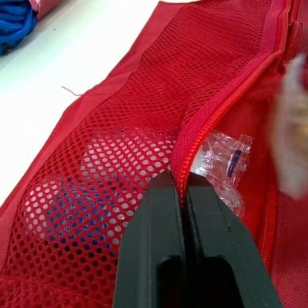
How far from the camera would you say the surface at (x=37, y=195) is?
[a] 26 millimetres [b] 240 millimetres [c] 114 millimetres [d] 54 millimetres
c
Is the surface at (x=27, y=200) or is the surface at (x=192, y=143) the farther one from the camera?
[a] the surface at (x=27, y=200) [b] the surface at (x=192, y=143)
a
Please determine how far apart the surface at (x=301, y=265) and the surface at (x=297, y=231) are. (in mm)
15 millimetres
